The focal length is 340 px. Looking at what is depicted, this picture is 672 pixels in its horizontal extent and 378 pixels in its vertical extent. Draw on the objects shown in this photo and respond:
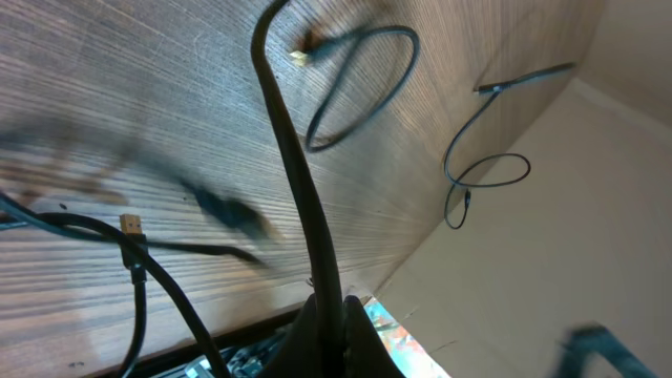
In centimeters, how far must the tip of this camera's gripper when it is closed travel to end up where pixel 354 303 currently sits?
1.2

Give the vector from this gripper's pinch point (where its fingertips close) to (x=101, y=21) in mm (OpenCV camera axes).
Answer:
(-93, -101, 39)

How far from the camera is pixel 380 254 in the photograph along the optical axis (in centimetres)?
72.1

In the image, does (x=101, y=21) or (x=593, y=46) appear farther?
(x=593, y=46)

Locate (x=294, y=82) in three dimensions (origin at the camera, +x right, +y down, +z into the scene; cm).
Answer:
(-2.8, -7.2, 22.6)

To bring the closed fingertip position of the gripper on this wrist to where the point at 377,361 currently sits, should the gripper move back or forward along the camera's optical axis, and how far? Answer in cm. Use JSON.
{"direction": "back", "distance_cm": 3.6}

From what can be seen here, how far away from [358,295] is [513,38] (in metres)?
0.651

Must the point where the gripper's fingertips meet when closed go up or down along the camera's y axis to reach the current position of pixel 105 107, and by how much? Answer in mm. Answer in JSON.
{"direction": "up", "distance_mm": 72}

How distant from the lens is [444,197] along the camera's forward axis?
761 millimetres

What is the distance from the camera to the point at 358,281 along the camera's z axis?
2.473ft

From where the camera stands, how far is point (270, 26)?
0.608 ft

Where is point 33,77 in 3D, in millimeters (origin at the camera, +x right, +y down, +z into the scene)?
(-118, -44, 131)

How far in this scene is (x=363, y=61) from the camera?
0.258 metres

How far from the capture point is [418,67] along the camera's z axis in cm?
31.5

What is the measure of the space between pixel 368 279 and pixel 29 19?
2.494 feet

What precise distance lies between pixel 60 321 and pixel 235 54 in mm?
217

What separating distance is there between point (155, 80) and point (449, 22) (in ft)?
0.822

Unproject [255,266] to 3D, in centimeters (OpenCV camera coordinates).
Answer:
(-8.8, 8.3, 37.0)

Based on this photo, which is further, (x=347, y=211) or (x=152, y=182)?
(x=347, y=211)

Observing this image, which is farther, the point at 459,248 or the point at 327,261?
the point at 459,248

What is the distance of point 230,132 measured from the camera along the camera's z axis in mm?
218

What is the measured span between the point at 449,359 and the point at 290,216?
771mm

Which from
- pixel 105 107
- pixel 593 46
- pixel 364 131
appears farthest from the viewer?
pixel 593 46

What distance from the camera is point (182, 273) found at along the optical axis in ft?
0.942

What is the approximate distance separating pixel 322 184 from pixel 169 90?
0.634ft

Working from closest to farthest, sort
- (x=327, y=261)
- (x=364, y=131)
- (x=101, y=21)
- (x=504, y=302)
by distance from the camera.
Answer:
(x=327, y=261)
(x=101, y=21)
(x=364, y=131)
(x=504, y=302)

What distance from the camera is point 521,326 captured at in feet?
2.718
